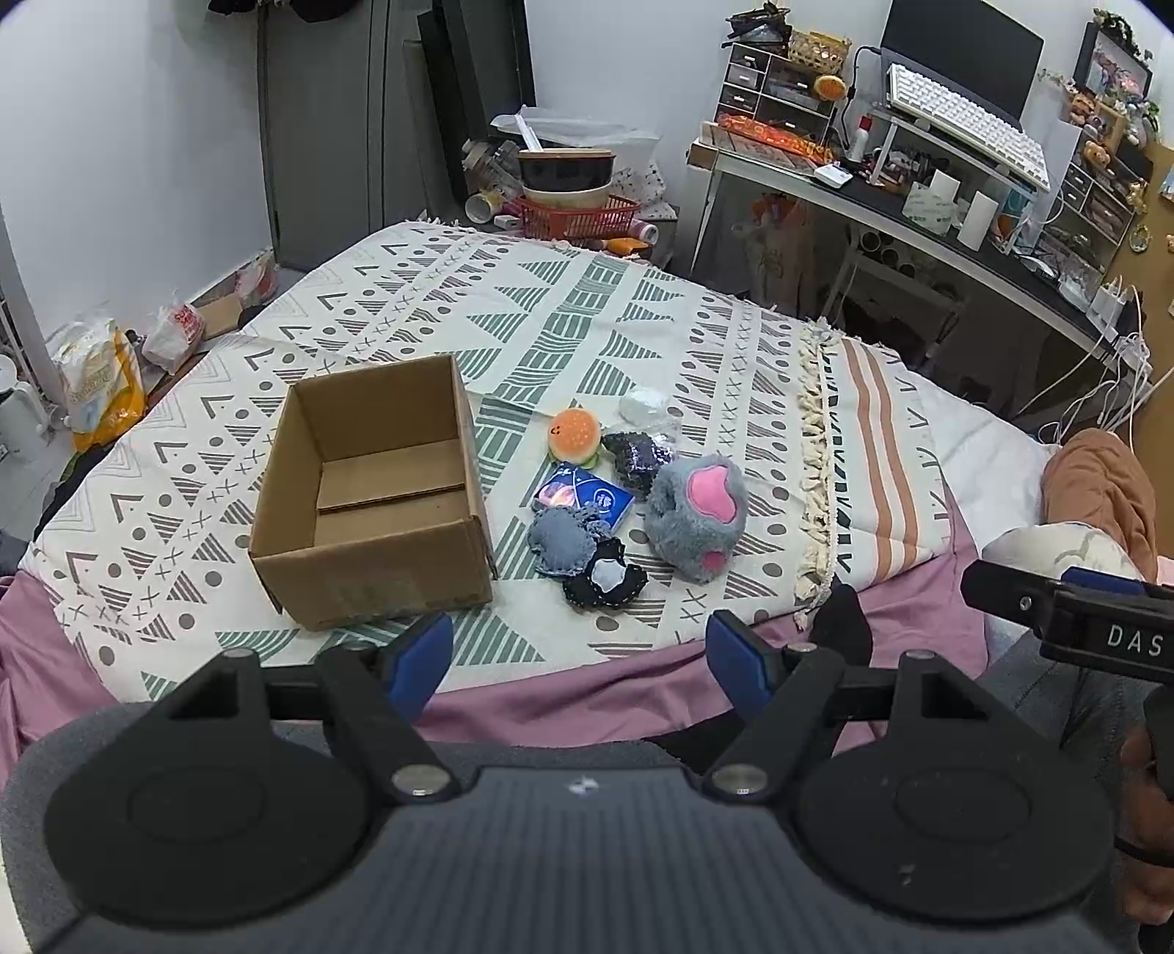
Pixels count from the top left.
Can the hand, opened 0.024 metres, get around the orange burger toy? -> nope
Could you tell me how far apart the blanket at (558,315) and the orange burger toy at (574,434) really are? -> about 0.271 metres
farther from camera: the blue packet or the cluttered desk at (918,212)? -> the cluttered desk
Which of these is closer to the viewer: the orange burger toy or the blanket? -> the orange burger toy
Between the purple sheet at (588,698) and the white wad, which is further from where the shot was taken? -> the white wad
